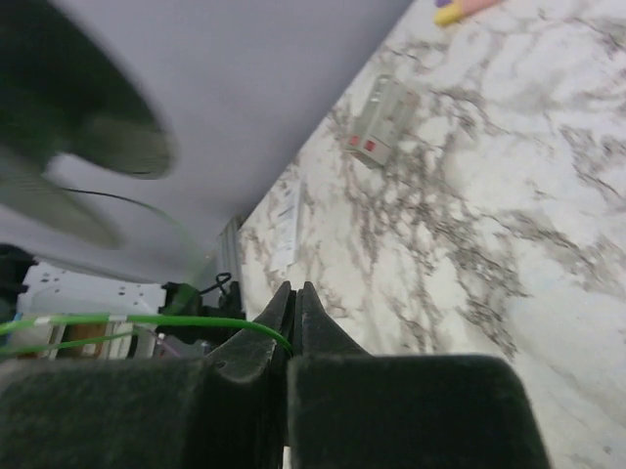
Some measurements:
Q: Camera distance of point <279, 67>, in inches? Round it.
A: 28 in
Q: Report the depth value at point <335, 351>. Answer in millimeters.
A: 79 mm
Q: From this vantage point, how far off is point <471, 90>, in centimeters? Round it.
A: 46 cm
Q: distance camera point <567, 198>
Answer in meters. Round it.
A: 0.33 m
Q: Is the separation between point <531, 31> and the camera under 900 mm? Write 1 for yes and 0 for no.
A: 1
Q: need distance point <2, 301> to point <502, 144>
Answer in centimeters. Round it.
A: 66 cm
